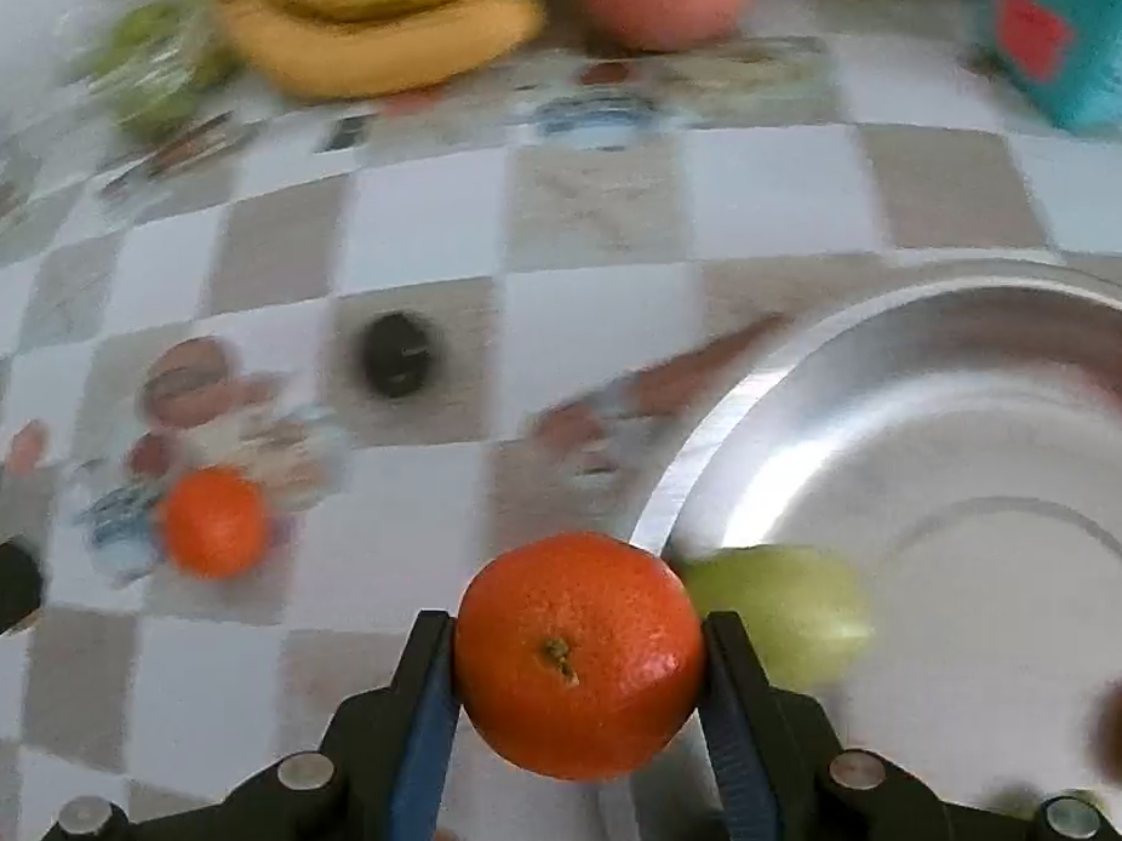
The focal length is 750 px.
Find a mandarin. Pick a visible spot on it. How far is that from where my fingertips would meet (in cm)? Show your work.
Where the fingertips would meet: pixel (576, 646), depth ~ 12.9 cm
Mandarin: pixel (578, 652), depth ~ 10.1 cm
Forward = object depth - fingertip depth = 10.1 - 12.9 = -2.8 cm
Right of the fingertips ~ 0.0 cm
Down from the fingertips ~ -0.7 cm
Total distance = sqrt(forward**2 + right**2 + down**2) = sqrt((-2.8)**2 + 0.0**2 + (-0.7)**2) = 2.9 cm
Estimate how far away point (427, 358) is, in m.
0.232
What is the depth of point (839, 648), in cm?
16.3
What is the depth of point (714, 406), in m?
0.188
